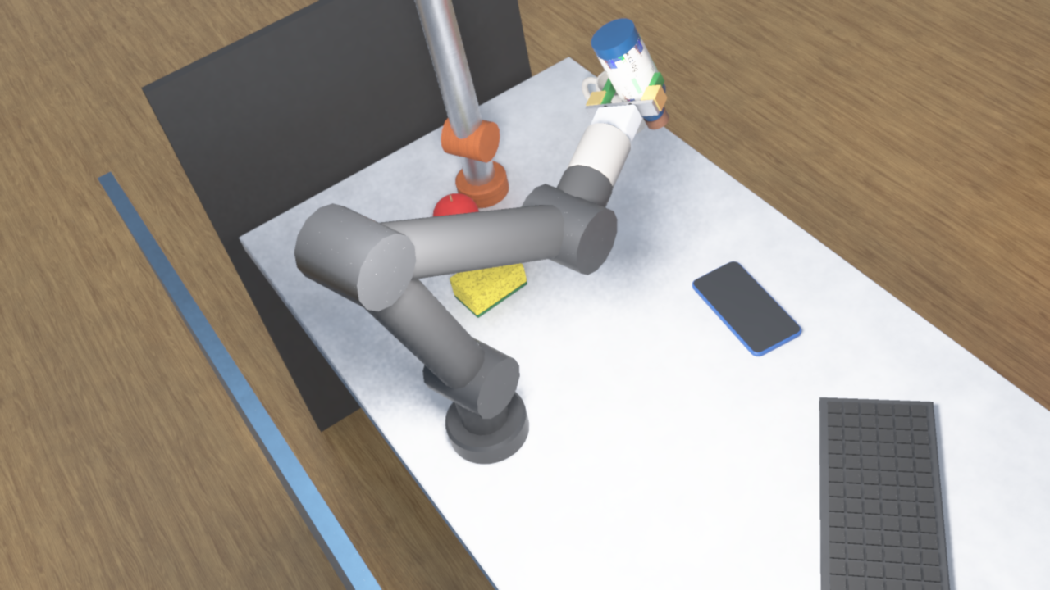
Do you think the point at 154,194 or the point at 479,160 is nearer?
the point at 479,160

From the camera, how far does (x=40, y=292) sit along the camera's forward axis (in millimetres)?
2762

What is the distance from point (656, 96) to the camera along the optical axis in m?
1.286

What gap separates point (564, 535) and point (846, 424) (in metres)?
0.354

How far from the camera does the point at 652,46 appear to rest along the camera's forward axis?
9.963 feet

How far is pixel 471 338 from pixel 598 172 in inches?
9.23

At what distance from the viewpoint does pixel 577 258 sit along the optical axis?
3.880ft

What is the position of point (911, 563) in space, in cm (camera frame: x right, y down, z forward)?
(40.9, 28.4, 116.3)

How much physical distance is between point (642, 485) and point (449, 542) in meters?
0.890

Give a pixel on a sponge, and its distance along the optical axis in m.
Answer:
[487,287], 1.493 m

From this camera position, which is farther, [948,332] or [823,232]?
[823,232]

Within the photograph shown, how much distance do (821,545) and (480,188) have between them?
0.729m

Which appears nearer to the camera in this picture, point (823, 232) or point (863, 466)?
point (863, 466)

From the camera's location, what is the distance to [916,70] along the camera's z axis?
9.170 ft

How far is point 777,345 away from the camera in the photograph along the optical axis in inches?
54.80

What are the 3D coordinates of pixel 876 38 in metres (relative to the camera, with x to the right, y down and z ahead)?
(0.928, -0.679, 2.906)

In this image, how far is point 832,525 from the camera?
120.5 centimetres

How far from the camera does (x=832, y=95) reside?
2782mm
